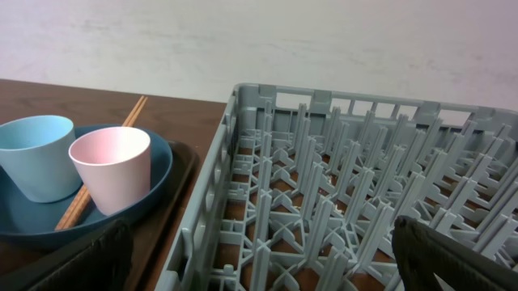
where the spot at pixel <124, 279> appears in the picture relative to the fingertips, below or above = below
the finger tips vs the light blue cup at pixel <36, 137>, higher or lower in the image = lower
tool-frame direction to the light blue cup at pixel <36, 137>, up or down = down
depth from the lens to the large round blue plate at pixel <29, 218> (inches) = 11.2
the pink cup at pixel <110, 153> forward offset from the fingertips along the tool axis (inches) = 7.9
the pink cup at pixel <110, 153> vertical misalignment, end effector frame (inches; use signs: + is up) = -2.6
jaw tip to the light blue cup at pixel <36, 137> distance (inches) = 13.5
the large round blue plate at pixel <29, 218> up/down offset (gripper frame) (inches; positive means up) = -4.8
